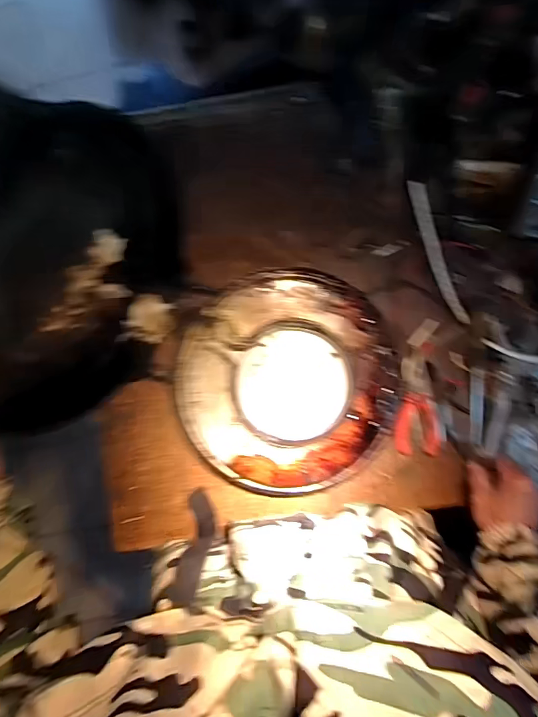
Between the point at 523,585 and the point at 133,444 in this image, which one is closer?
the point at 523,585

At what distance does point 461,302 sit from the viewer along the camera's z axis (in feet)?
2.025

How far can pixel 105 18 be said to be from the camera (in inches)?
57.18

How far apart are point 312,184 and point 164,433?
1.414 feet

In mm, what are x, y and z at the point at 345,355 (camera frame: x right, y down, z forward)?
(103, -4, 585)

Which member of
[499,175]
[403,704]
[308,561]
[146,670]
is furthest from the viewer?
[499,175]

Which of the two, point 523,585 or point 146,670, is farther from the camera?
point 523,585

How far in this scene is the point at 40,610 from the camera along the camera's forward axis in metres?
0.393

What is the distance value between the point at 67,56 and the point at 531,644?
1.916m

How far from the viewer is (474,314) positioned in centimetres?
60.2

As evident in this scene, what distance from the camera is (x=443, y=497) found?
598mm

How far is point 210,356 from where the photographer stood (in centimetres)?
58.2

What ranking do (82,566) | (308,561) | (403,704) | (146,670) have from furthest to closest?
1. (82,566)
2. (308,561)
3. (146,670)
4. (403,704)

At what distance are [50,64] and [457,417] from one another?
5.602ft

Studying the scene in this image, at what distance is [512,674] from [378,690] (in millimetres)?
100

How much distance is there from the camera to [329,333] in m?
0.587

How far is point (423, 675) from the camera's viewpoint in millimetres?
264

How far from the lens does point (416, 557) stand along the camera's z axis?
1.598ft

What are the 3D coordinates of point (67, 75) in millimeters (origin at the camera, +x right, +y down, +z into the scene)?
(-684, -963, 1521)

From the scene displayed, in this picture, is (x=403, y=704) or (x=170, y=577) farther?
(x=170, y=577)

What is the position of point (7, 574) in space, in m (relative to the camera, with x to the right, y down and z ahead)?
(-0.227, 0.188, 0.383)

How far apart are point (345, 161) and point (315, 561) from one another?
53.2 cm

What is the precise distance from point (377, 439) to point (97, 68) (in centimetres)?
159.8
